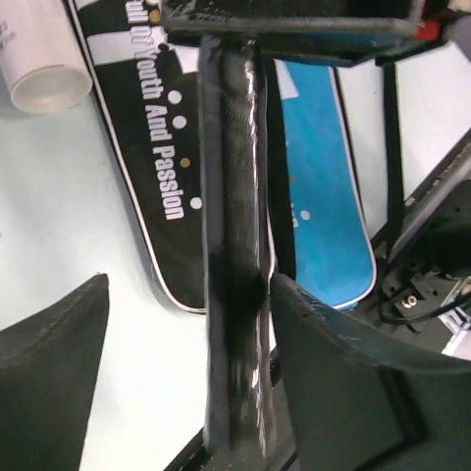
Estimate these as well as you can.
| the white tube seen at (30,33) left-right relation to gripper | Left. |
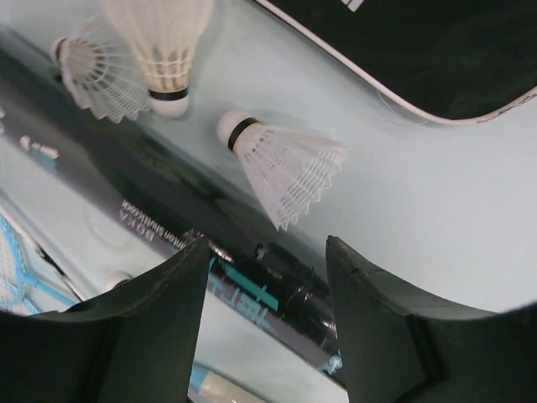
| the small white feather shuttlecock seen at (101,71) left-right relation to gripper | Left. |
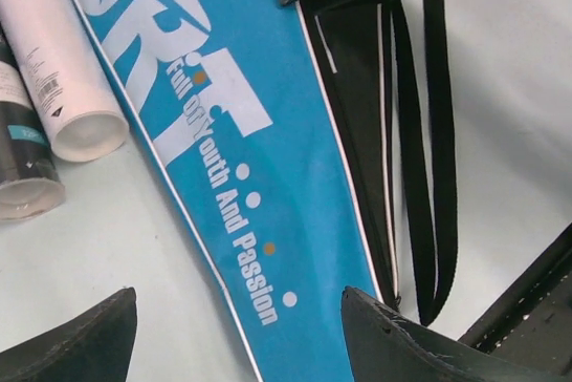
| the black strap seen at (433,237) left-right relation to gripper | Right. |
